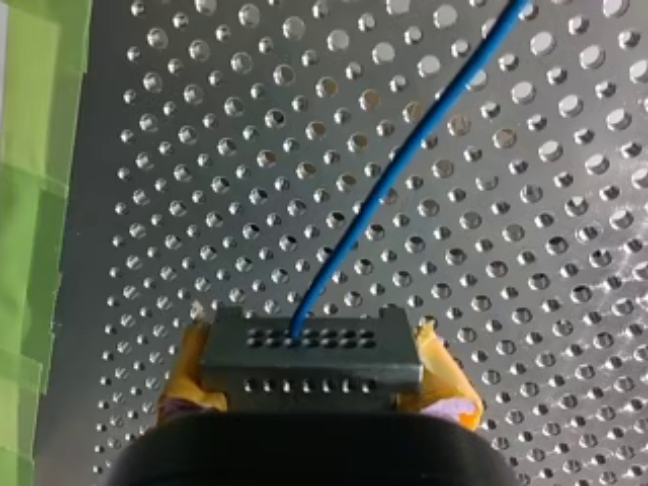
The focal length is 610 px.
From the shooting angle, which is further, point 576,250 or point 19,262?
point 19,262

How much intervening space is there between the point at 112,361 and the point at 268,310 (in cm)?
11.0

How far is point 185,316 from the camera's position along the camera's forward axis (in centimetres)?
34.0

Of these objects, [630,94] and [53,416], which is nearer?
[630,94]

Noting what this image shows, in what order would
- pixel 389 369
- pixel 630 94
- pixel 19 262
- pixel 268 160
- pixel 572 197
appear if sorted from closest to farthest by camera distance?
1. pixel 389 369
2. pixel 630 94
3. pixel 572 197
4. pixel 268 160
5. pixel 19 262

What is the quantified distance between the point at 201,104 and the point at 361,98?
75 mm

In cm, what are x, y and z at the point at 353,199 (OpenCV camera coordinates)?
(1.4, -2.1, 29.3)

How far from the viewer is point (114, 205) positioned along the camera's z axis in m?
0.318

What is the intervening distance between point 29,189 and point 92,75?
77mm

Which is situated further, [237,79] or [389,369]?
[237,79]

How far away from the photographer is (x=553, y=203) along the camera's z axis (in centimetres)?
27.7

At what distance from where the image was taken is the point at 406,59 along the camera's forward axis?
0.262 metres

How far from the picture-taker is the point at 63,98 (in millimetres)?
297

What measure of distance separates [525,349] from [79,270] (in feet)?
0.800

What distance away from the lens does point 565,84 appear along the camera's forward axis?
0.837 feet

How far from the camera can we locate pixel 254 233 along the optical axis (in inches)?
12.33

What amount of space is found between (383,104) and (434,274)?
0.286 ft

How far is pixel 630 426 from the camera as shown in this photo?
12.57 inches

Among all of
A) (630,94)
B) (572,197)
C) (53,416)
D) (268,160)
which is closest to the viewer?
(630,94)

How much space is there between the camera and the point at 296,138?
0.934ft

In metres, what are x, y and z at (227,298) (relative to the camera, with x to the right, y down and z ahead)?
(-0.053, 0.030, 0.330)

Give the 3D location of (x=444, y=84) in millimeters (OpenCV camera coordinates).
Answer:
(51, -67, 263)

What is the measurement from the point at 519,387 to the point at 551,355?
0.082 feet
